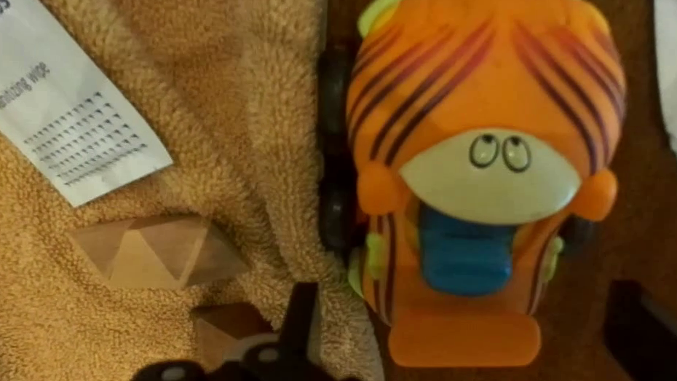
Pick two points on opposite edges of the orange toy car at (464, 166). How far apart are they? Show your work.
Real size ≈ 8.5 cm
Opposite edges: (326, 166), (607, 166)
Size in the image = 607 - 326 = 281 px
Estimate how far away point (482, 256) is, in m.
0.164
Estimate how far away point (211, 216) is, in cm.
18.7
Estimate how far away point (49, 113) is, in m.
0.169
